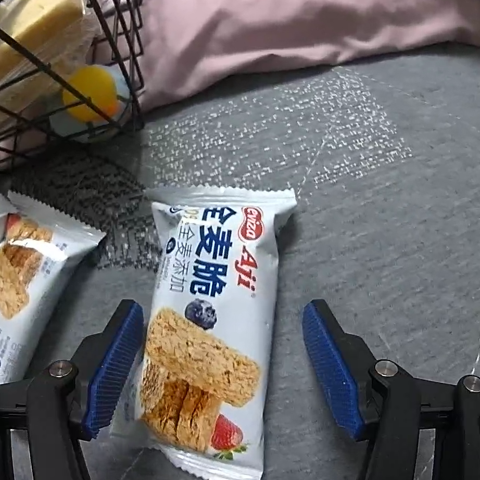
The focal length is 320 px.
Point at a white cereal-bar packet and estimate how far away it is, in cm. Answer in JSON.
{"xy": [197, 392], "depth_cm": 10.4}
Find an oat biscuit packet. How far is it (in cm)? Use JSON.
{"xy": [7, 259], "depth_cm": 13.7}
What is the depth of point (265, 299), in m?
0.119
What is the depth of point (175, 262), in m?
0.122
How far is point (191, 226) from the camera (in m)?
0.126
